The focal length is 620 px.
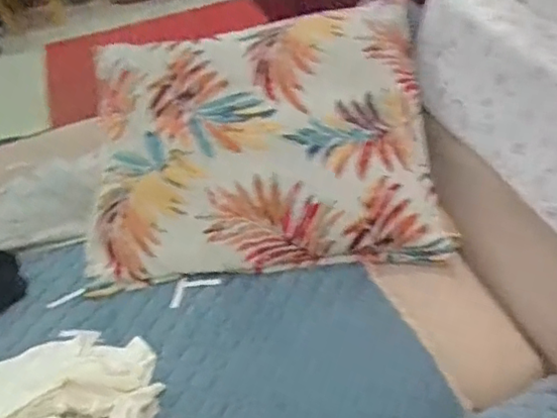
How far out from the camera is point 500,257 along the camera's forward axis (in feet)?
4.147

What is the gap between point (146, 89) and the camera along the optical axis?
1.319 meters

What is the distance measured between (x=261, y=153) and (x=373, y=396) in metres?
0.517

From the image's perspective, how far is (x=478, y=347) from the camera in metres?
1.048

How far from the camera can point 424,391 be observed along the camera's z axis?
103.3 cm

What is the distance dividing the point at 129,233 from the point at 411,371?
617mm

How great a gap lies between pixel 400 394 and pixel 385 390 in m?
0.025

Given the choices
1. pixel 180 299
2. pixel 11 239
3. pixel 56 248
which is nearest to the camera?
pixel 180 299

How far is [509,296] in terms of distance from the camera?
1232mm

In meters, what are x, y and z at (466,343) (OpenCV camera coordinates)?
(0.328, 0.234, 1.059)

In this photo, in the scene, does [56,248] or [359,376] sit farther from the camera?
[56,248]

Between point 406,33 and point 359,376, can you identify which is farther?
point 406,33

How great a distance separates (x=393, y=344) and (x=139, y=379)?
0.451m

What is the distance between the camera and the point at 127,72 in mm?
1428

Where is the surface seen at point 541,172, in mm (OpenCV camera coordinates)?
(460, -65, 1070)

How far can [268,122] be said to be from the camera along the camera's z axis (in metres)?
1.253

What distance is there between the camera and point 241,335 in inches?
45.15

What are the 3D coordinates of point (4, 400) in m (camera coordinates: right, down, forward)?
(-0.490, 0.342, 1.110)

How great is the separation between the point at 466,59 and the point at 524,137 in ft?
0.735

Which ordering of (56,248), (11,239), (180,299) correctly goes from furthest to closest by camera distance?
(11,239) → (56,248) → (180,299)

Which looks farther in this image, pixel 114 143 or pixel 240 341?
pixel 114 143

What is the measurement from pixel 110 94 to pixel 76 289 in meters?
0.434

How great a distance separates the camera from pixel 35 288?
1.285 metres
